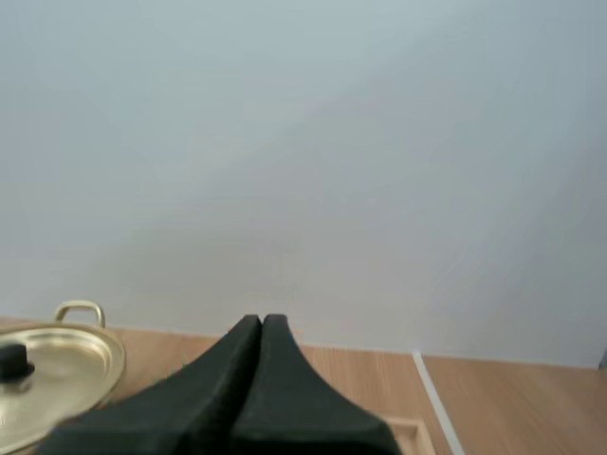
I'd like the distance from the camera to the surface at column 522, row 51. 38.5 cm
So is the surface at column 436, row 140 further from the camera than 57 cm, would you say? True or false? false
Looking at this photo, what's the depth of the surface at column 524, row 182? 43.0 cm
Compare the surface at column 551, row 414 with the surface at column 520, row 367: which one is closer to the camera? the surface at column 551, row 414
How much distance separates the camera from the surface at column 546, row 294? 47.8 cm
